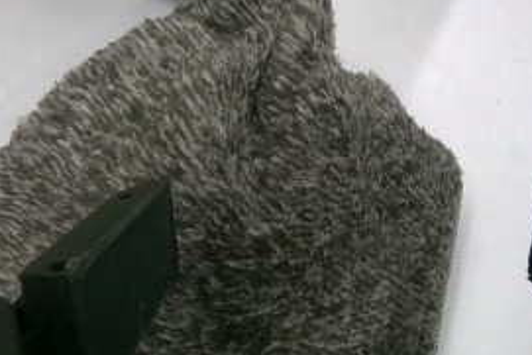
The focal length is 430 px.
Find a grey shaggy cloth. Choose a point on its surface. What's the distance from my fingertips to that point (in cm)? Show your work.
Where the fingertips would meet: pixel (352, 201), depth ≈ 11.4 cm
Grey shaggy cloth: pixel (224, 202), depth ≈ 10.7 cm
Forward = object depth - fingertip depth = 10.7 - 11.4 = -0.7 cm
Right of the fingertips ≈ -3.3 cm
Down from the fingertips ≈ 0.0 cm
Total distance = sqrt(forward^2 + right^2 + down^2) = sqrt((-0.7)^2 + (-3.3)^2 + 0.0^2) = 3.4 cm
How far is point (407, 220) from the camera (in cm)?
12.9
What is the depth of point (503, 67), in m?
0.220
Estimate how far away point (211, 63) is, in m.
0.115
